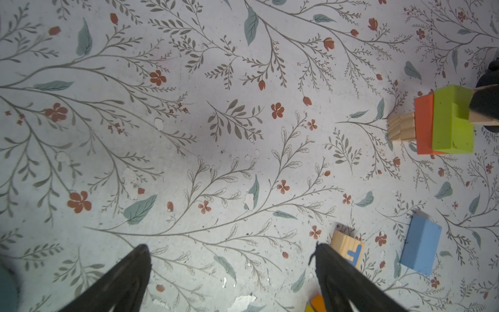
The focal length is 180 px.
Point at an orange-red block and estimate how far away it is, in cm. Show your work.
Position in the image: (424, 127)
Edge pixels: (419, 97), (432, 154)
Size in the image = sqrt((432 - 419)^2 + (154 - 97)^2) = 58 px
Actual size: about 6.0 cm
Depth = focal length * actual size / size in the image = 180 * 6.0 / 58 = 18.6 cm
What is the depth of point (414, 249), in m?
0.21
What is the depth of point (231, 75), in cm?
18.8
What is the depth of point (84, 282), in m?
0.15
